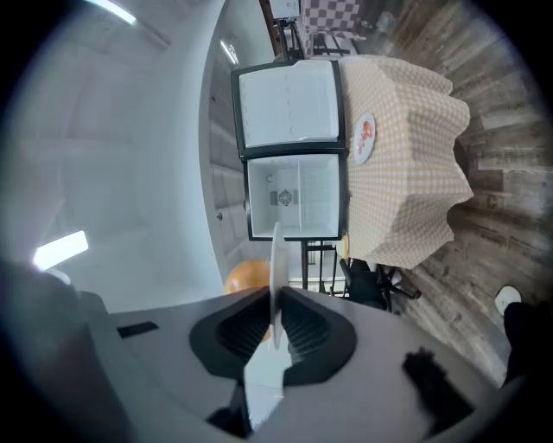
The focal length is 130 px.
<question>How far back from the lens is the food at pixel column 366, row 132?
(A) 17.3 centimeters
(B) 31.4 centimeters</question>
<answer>(B) 31.4 centimeters</answer>
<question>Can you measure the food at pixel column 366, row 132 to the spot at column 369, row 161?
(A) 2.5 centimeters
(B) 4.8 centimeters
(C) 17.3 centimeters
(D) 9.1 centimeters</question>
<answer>(D) 9.1 centimeters</answer>
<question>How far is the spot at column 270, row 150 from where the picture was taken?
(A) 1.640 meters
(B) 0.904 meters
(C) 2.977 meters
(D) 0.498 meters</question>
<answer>(D) 0.498 meters</answer>
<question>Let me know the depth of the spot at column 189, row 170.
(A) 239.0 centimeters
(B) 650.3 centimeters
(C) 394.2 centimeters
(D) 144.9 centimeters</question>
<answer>(D) 144.9 centimeters</answer>
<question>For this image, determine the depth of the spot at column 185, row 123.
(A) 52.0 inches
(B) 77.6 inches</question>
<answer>(A) 52.0 inches</answer>
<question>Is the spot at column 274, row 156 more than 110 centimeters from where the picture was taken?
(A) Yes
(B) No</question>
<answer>(B) No</answer>
